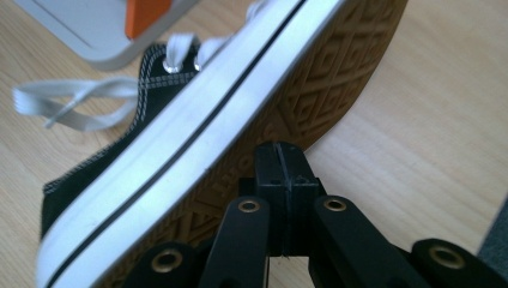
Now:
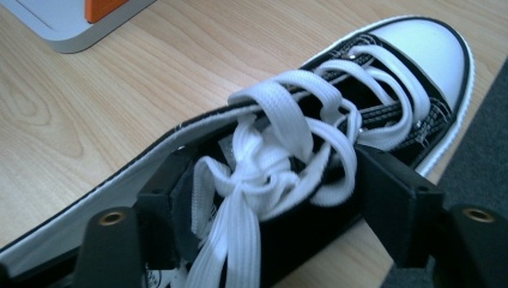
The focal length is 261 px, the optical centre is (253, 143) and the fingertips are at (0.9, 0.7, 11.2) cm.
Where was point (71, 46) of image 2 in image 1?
[111, 64]
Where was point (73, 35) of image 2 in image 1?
[114, 53]
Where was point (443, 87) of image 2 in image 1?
out of view
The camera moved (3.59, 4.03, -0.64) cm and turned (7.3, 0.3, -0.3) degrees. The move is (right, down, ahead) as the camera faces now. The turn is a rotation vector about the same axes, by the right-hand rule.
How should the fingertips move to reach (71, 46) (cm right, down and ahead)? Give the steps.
Same point in image 1: (111, 64)
Lens distortion: small
Corrected for the turn = (111, 64) rotated by (-7.3, -0.3, 0.3) degrees = (114, 98)
Disparity in y = 98 − 46 = 52 px
Pixels from centre = 98 − 143 = -45 px
Depth = (focal length × move down − pixels from centre × move ahead) ÷ disparity = (261 × 4.03 − (-45) × (-0.64)) ÷ 52 = (1051.83 − 28.8) ÷ 52 = 1023.03 ÷ 52 = 19.7 cm
Right of the camera ≈ -13.9 cm
Down from the camera ≈ -7.4 cm
From the fingertips = (right, down, depth) − fingertips = (-13.9, -7.4, 19.7) − (0.9, 0.7, 11.2) = (-14.8, -8.1, 8.5) cm
Is that point where the fingertips would close? no
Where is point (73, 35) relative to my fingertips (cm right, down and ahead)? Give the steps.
Same point in image 1: (114, 53)
Lens distortion: small
Corrected for the turn = (114, 53) rotated by (-7.3, -0.3, 0.3) degrees = (117, 88)
Disparity in y = 88 − 35 = 53 px
Pixels from centre = 88 − 143 = -55 px
Depth = (focal length × move down − pixels from centre × move ahead) ÷ disparity = (261 × 4.03 − (-55) × (-0.64)) ÷ 53 = (1051.83 − 35.2) ÷ 53 = 1016.63 ÷ 53 = 19.2 cm
Right of the camera ≈ -13.4 cm
Down from the camera ≈ -8.0 cm
From the fingertips = (right, down, depth) − fingertips = (-13.4, -8.0, 19.2) − (0.9, 0.7, 11.2) = (-14.3, -8.7, 8.0) cm
Is that point where the fingertips would close? no
